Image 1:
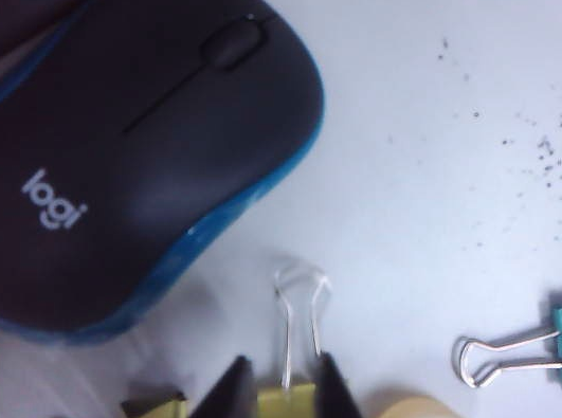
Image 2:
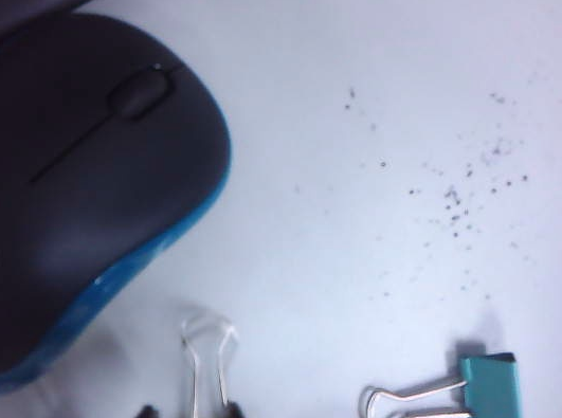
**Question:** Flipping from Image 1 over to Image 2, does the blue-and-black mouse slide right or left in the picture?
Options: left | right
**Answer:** left

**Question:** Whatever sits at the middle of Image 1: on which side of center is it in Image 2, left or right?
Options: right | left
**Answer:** left

